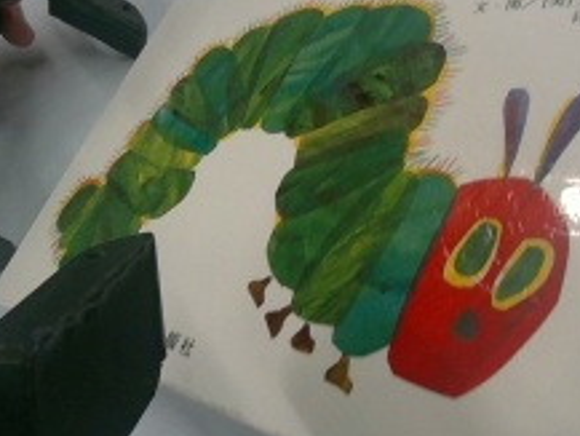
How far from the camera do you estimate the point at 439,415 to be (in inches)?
3.89

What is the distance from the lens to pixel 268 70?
17.1 cm

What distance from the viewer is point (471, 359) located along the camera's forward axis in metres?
0.10

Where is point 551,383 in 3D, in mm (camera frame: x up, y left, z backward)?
(-27, -43, -91)

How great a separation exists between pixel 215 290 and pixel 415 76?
0.07 meters

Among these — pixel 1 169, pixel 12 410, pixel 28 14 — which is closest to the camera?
pixel 12 410

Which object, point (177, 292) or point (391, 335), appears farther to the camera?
point (177, 292)

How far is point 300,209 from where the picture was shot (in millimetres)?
139

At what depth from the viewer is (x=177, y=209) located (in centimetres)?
16.3

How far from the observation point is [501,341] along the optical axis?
0.324ft

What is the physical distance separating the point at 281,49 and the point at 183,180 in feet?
0.16

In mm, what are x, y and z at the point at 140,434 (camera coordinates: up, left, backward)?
(-58, 39, -158)

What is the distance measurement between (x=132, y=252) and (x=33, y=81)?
21.2 cm

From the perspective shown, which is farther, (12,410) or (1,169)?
(1,169)

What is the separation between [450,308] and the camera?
0.11 metres

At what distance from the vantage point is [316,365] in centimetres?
11.7

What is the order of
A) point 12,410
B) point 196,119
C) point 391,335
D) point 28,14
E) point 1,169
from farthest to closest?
1. point 28,14
2. point 1,169
3. point 196,119
4. point 391,335
5. point 12,410

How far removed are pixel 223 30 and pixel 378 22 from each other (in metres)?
0.06

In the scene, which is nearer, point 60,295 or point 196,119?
point 60,295

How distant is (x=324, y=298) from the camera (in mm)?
123

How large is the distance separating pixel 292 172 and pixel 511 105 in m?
0.06

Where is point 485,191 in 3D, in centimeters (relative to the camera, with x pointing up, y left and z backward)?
(0.5, -3.9, -11.4)

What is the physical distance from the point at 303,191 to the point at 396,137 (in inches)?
1.02
